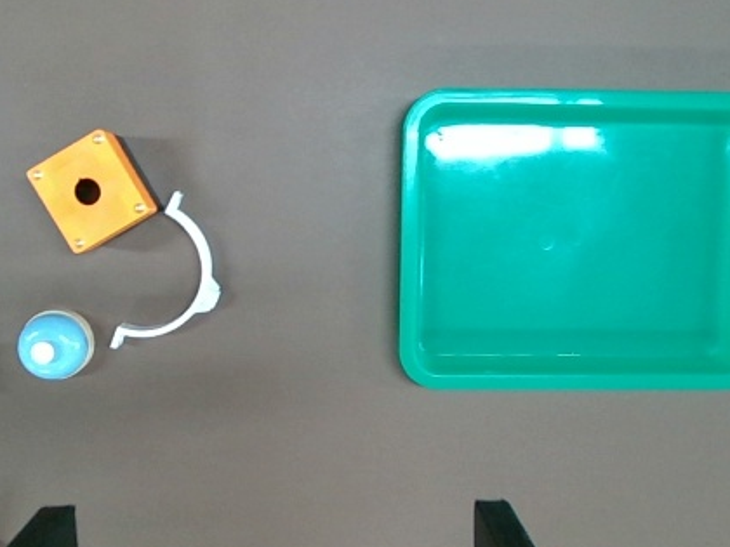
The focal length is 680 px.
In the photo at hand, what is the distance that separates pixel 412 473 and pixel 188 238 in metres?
0.304

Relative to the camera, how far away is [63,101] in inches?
22.79

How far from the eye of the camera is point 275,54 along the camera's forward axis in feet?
1.931

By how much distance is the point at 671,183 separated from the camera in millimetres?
627

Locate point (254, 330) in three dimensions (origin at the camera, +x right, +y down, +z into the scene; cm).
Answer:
(-10.2, 5.3, 61.5)

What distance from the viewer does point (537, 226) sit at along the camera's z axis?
0.623 metres

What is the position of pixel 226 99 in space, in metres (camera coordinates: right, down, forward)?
(-0.123, -0.155, 0.590)

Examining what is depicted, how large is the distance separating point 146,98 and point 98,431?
31.1 cm

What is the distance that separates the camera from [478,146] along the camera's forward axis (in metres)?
0.611

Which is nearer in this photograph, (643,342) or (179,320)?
(179,320)

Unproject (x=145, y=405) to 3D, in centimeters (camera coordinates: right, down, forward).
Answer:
(-20.6, 12.3, 61.5)

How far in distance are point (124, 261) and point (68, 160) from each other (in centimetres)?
11.1

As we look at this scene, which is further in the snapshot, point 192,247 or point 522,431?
point 522,431

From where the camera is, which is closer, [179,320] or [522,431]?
[179,320]

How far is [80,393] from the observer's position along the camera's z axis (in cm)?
60.9

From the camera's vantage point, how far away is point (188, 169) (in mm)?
594

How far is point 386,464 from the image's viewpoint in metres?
0.639

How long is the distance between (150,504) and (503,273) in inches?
15.60

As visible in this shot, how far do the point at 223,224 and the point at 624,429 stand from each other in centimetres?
42.3

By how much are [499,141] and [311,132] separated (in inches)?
6.64

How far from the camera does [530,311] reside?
632mm
